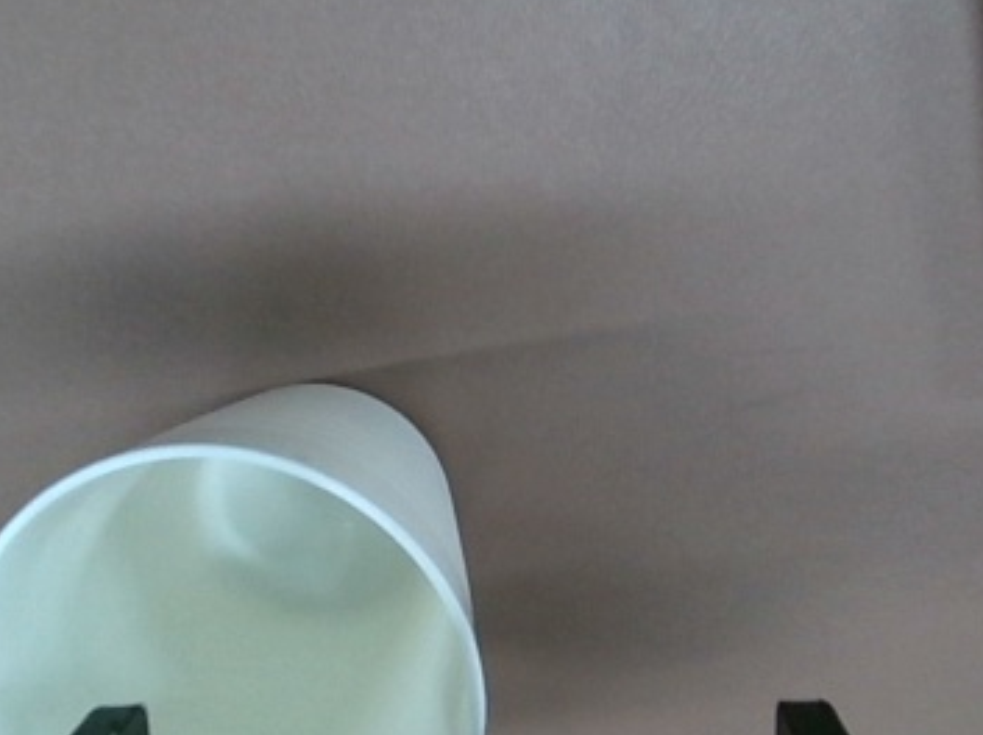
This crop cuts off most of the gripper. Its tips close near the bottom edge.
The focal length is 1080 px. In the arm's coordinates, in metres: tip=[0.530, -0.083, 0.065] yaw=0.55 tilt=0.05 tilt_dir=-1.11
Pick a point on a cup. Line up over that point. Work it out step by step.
Cup: pixel (252, 574)
Spot straight below the gripper: (461, 719)
Gap right in the picture: about -0.048 m
Gap up in the picture: about -0.001 m
Picture right, in the arm's axes = (cos(yaw), sin(yaw)) = (cos(0.55), sin(0.55)) = (0.853, 0.523)
Picture up, in the arm's axes = (-sin(yaw), cos(yaw)) = (-0.523, 0.853)
Move = gap right * picture right + gap up * picture up = -0.048 * (0.853, 0.523) + (-0.001) * (-0.523, 0.853) = (-0.040, -0.026) m
Target = tip + move = (0.530, -0.083) + (-0.040, -0.026) = (0.490, -0.109) m
Length of the move = sqrt((-0.040)^2 + (-0.026)^2) = 0.048 m
Lined up before moving (within 0.02 m)? 0.048 >= 0.02, so no
